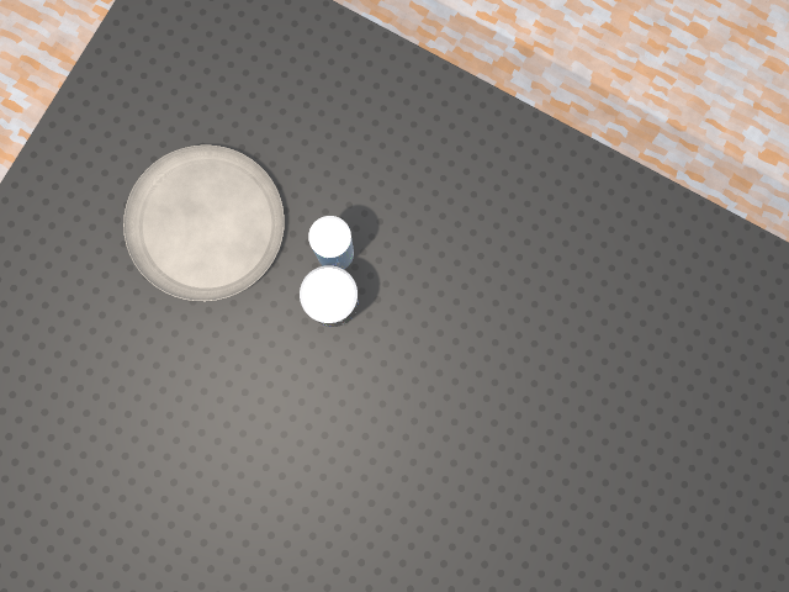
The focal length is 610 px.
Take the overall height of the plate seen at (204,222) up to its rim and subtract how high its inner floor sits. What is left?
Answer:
18 mm.
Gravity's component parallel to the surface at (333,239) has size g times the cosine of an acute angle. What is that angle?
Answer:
90 deg.
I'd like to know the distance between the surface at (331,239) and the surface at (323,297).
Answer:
75 mm.
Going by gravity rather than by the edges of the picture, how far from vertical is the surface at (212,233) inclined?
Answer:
90 deg.
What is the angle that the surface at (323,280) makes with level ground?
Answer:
0 deg.
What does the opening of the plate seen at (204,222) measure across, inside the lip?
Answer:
223 mm.
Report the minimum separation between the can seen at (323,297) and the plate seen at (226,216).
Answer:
64 mm.
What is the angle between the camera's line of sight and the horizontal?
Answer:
84 deg.
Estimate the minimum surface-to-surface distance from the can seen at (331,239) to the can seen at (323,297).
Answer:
7 mm.
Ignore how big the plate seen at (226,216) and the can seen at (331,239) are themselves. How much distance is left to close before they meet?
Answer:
50 mm.
